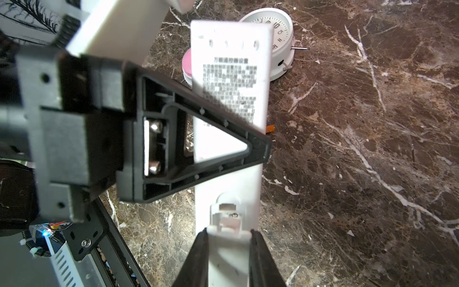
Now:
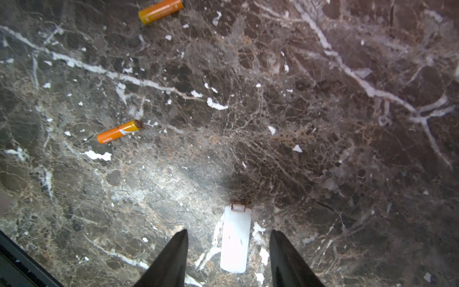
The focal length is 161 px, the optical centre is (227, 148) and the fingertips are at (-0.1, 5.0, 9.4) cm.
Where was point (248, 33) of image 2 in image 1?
[314, 150]
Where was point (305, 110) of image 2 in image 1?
[355, 206]
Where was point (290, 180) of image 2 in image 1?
[345, 257]
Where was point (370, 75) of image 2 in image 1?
[403, 190]
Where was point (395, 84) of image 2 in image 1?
[423, 200]
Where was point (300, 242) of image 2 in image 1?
out of view
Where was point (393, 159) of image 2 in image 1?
[430, 257]
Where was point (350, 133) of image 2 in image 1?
[391, 229]
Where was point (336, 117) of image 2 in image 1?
[379, 215]
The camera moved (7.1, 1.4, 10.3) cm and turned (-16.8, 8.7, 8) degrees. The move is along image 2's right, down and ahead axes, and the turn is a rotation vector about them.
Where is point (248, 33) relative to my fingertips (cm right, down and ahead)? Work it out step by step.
In image 1: (314, 150)
Lens distortion: small, but non-square pixels can throw off triangulation
Estimated depth ~ 15.2 cm
Right of the camera ~ 2.0 cm
Down from the camera ~ -10.2 cm
From the fingertips = (right, down, depth) - fingertips = (2.0, -10.2, 15.2) - (-0.1, 5.0, 9.4) = (2.1, -15.2, 5.8) cm
Would closing now pinch that exact spot? no
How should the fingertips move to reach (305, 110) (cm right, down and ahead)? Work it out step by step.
In image 1: (355, 206)
Lens distortion: small, but non-square pixels can throw off triangulation
Estimated depth ~ 14.7 cm
Right of the camera ~ 7.1 cm
Down from the camera ~ -3.3 cm
From the fingertips = (right, down, depth) - fingertips = (7.1, -3.3, 14.7) - (-0.1, 5.0, 9.4) = (7.2, -8.3, 5.3) cm
Would closing now pinch that exact spot? no
